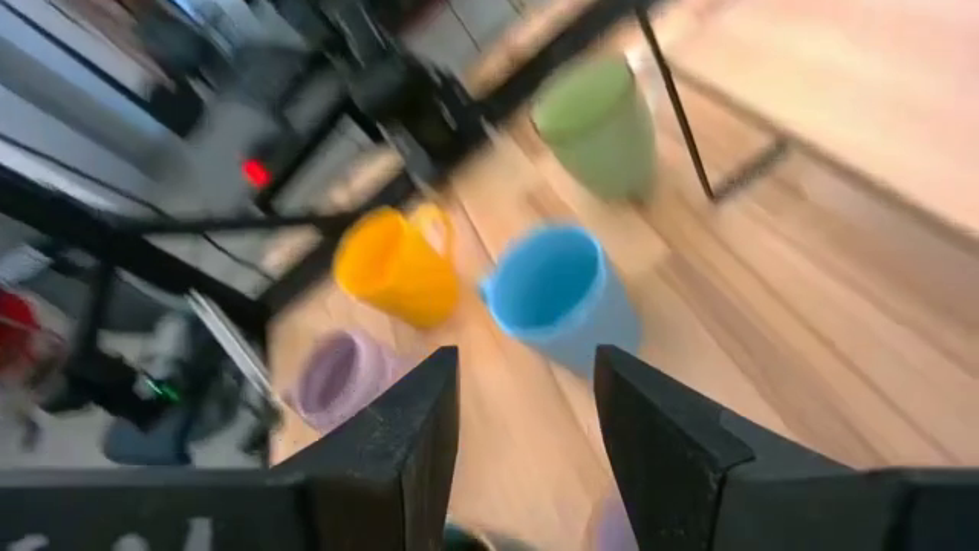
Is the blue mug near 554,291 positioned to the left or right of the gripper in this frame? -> Right
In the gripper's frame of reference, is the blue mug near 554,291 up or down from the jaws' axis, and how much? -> 9.4 cm down
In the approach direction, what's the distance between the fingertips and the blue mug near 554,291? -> About 27.4 cm
